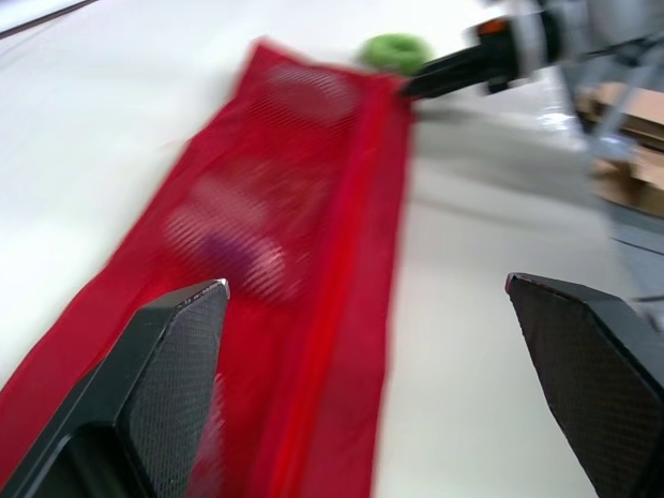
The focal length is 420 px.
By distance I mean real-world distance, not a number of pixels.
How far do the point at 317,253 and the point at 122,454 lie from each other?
0.197m

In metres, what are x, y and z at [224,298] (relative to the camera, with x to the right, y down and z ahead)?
(-0.026, 0.012, 0.101)

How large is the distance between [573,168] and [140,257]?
13.46 inches

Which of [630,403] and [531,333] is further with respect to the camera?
[531,333]

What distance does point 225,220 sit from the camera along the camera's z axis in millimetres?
255

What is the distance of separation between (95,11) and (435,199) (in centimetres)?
45.2

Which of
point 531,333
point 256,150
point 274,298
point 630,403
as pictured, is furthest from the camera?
point 256,150

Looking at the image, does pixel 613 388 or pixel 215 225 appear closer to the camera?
pixel 613 388

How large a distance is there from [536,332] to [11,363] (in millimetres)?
230

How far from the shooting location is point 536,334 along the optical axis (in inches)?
3.57

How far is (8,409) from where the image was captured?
183mm

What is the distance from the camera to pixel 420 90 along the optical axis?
0.372m

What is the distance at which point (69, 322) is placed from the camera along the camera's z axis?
0.209 meters

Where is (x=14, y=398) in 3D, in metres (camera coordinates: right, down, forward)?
(-0.141, 0.067, 0.185)

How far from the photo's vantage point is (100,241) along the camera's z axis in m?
0.252

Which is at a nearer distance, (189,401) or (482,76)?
(189,401)

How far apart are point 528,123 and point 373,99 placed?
0.150 meters

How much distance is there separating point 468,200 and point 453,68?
0.409ft

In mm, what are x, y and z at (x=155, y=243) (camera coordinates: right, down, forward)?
(-102, -3, 243)

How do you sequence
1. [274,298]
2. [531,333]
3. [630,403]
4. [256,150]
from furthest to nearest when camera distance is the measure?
1. [256,150]
2. [274,298]
3. [531,333]
4. [630,403]

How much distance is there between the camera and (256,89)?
35.9cm

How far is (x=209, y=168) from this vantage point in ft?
0.941

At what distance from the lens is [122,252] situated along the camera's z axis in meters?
0.241
